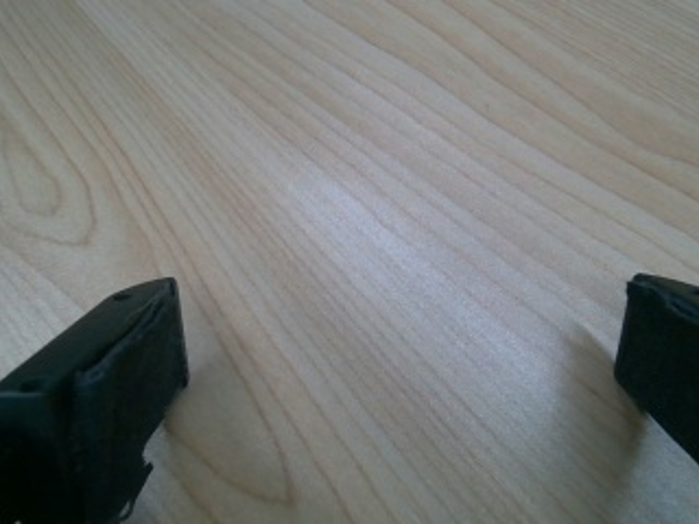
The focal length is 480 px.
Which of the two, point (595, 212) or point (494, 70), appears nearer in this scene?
point (595, 212)

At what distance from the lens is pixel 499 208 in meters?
0.117

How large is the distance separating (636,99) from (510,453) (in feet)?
0.350

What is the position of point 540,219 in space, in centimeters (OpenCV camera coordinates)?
(4.7, -1.0, 11.5)

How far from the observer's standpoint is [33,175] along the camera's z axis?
4.87 inches

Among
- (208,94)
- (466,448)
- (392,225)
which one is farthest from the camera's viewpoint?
(208,94)

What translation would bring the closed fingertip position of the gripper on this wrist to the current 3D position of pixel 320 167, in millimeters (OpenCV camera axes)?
(-18, -31, 11)

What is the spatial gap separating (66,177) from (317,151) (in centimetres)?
6.5

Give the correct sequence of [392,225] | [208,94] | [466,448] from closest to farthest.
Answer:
[466,448], [392,225], [208,94]

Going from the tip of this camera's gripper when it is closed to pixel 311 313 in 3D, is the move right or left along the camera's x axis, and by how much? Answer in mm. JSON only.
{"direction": "left", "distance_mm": 19}

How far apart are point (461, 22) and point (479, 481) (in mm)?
133

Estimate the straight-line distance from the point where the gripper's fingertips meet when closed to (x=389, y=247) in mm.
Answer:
10

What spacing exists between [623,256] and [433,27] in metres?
0.090

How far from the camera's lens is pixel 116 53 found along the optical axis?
0.145 meters

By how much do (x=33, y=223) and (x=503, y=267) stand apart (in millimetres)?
114

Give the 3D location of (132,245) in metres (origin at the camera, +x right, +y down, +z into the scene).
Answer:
(-0.052, -0.004, 0.113)

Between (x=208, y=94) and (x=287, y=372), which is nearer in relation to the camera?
(x=287, y=372)

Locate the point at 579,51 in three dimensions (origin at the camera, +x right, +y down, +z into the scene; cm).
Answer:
(7.0, -6.4, 14.3)

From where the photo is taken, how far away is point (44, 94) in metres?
0.137

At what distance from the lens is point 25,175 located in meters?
0.124

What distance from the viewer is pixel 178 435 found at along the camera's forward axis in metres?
0.094

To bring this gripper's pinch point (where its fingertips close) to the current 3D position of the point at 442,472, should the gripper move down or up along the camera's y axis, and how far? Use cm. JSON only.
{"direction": "down", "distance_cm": 3.4}

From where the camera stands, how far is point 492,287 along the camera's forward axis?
107 millimetres

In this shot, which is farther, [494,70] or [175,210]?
[494,70]

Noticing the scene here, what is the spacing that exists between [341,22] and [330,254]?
0.083 meters

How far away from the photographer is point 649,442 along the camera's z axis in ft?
0.301

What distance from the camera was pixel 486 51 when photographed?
0.470 feet
